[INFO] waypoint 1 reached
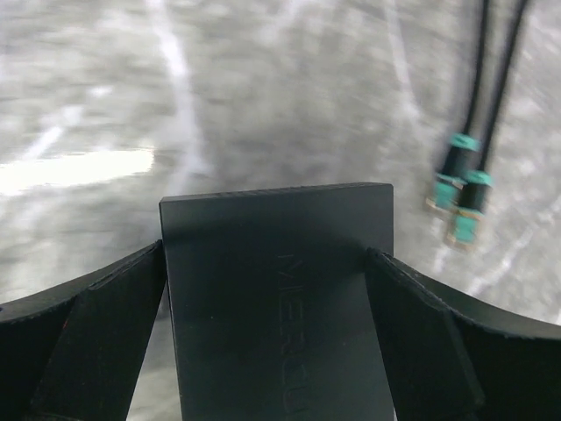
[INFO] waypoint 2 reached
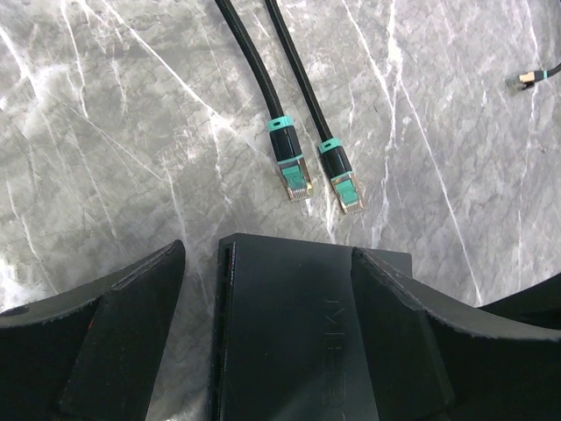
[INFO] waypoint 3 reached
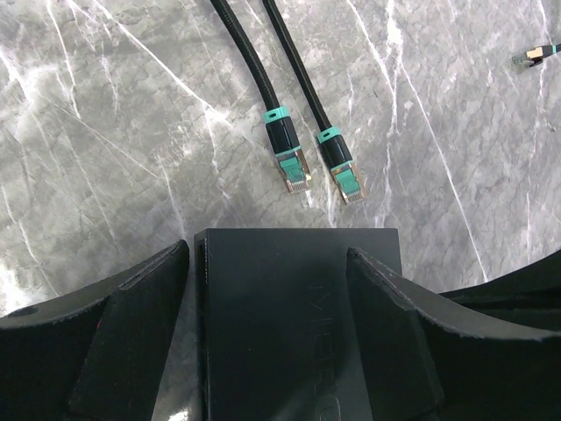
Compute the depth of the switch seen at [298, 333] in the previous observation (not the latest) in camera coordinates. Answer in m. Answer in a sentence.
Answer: The switch seen at [298, 333] in the previous observation (not the latest) has a depth from the camera of 0.144 m.
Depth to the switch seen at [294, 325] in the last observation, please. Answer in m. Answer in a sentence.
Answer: The switch seen at [294, 325] in the last observation appears at a camera distance of 0.142 m.
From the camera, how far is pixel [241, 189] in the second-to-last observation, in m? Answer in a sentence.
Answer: Pixel [241, 189] in the second-to-last observation sits 0.174 m from the camera.
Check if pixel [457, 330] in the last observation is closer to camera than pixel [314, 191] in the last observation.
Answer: yes
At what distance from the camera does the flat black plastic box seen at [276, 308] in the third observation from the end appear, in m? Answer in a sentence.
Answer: The estimated depth of the flat black plastic box seen at [276, 308] in the third observation from the end from the camera is 0.143 m.
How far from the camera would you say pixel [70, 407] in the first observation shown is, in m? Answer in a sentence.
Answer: Pixel [70, 407] in the first observation shown is at a depth of 0.083 m.
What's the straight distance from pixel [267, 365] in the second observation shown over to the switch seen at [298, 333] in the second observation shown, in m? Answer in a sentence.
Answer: As the crow flies, pixel [267, 365] in the second observation shown to the switch seen at [298, 333] in the second observation shown is 0.018 m.
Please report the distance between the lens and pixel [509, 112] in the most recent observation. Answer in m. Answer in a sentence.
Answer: Looking through the camera, pixel [509, 112] in the most recent observation is about 0.285 m away.
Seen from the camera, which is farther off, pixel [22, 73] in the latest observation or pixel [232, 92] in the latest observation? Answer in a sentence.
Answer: Of pixel [22, 73] in the latest observation and pixel [232, 92] in the latest observation, the camera is farther from pixel [232, 92] in the latest observation.
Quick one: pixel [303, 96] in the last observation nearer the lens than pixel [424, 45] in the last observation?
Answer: yes
